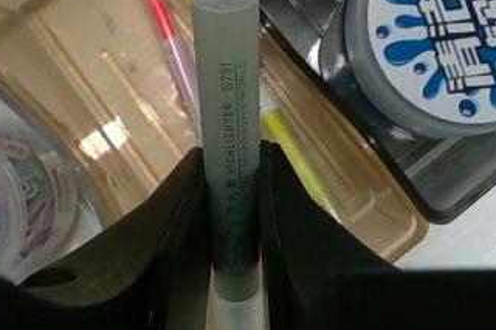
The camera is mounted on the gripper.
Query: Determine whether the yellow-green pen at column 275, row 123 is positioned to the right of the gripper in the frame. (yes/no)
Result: Yes.
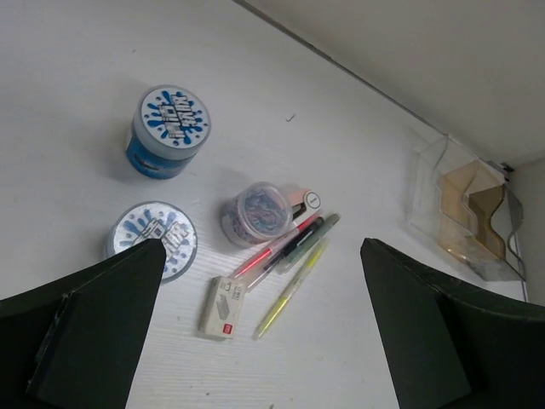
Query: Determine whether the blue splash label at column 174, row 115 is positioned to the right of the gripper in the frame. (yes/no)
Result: No.
